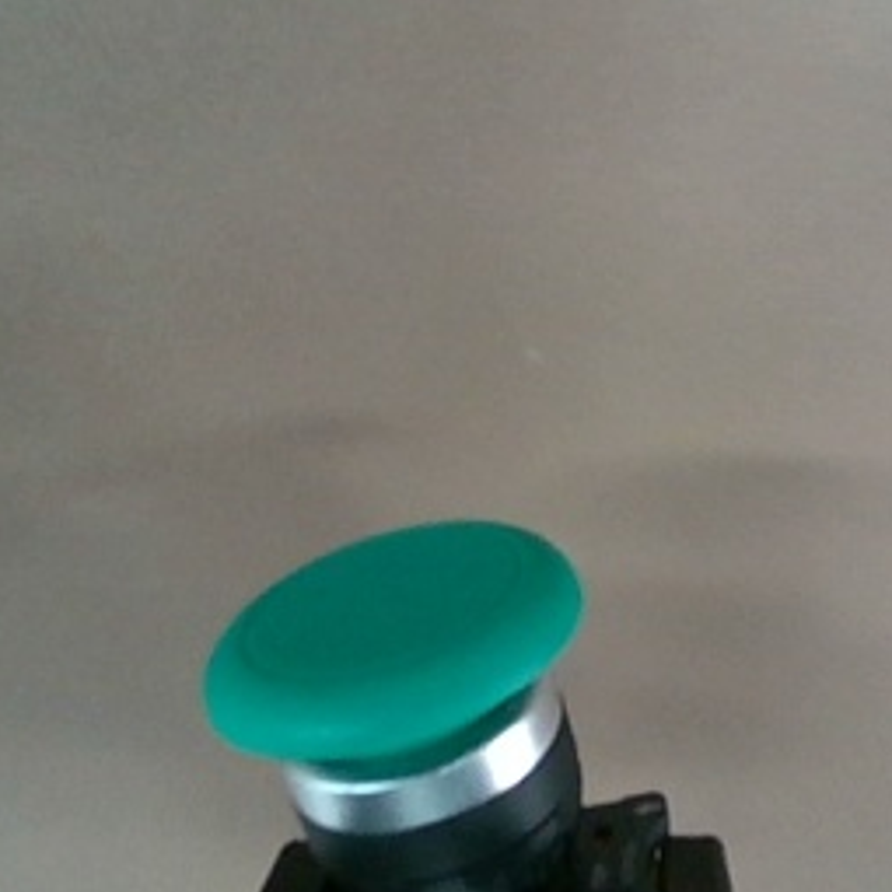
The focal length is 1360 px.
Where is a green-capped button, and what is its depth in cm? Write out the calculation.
Pixel: (393, 641)
Edge pixels: (222, 731), (566, 559)
Size in pixels = sqrt((566 - 222)**2 + (731 - 559)**2) = 385 px
Actual size ~ 3.7 cm
Depth = focal length * actual size / size in pixels = 1360 * 3.7 / 385 = 13.1 cm
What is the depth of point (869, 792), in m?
0.214
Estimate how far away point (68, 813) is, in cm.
22.7
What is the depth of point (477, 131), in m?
0.176
